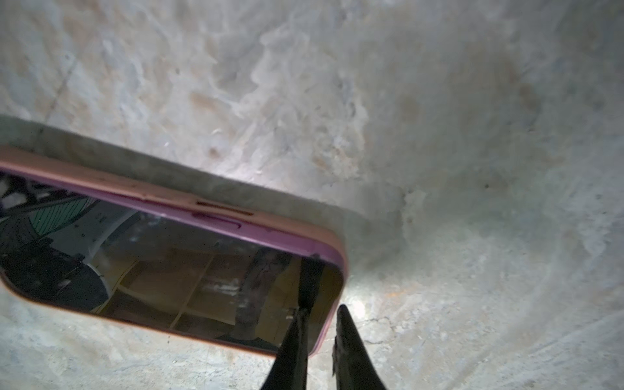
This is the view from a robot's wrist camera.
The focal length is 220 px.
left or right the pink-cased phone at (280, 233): left
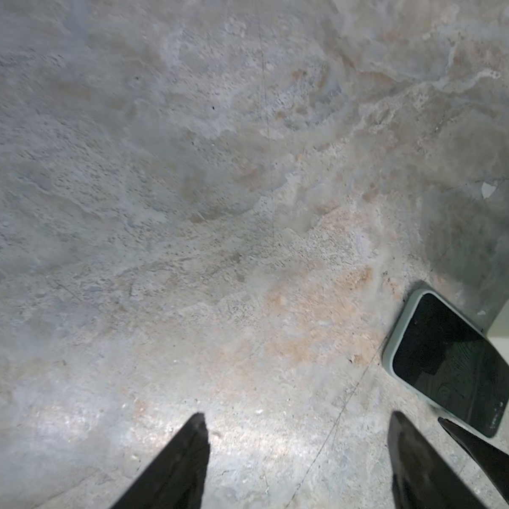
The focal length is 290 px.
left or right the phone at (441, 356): right
